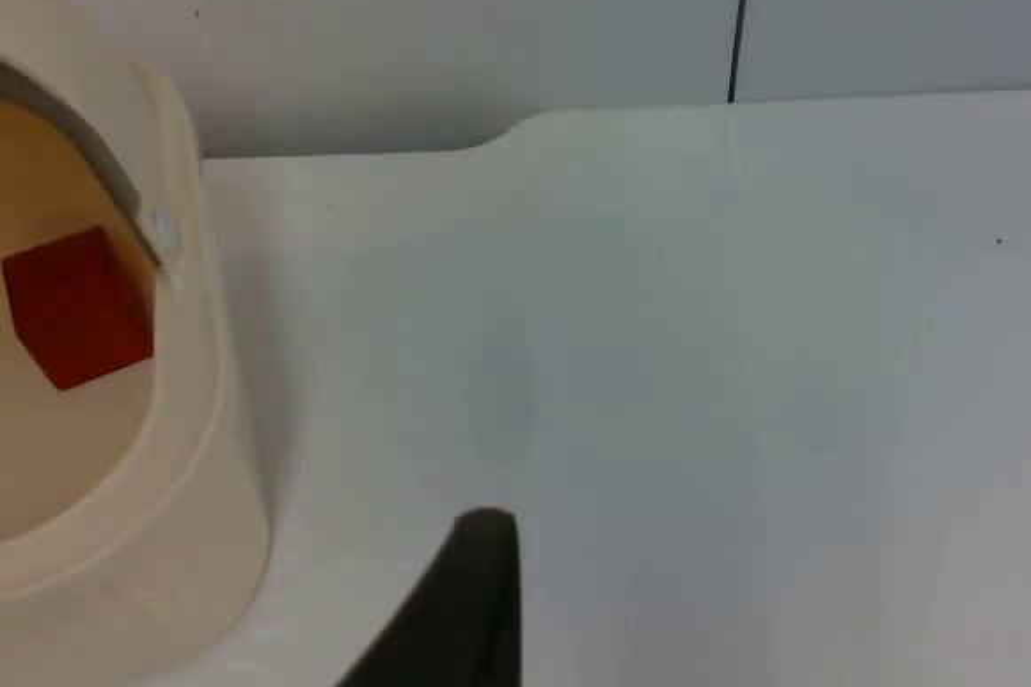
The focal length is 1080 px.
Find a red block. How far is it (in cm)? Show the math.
Pixel: (80, 318)
Edges: (53, 243), (101, 374)
Size in pixels = √((101 - 53)² + (374 - 243)²) = 140 px
Real size ≈ 6.6 cm
Distance from the camera = focal length × real size / size in pixels = 1080 × 6.6 / 140 = 50.9 cm
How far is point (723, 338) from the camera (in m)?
0.534
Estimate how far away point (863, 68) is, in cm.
61.9
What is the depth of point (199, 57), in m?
0.603
